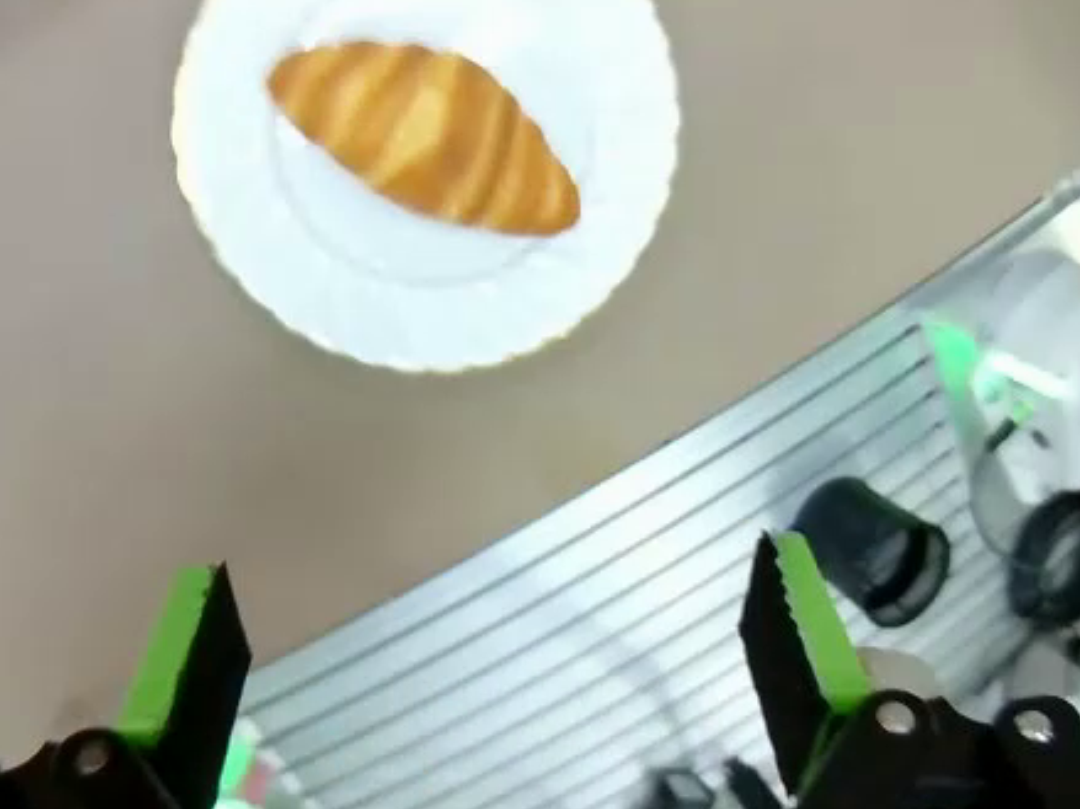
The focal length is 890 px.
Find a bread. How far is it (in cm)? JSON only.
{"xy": [424, 134], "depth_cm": 35.0}
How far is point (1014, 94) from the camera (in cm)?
44.5
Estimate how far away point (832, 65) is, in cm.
42.2
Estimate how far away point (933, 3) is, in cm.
42.5
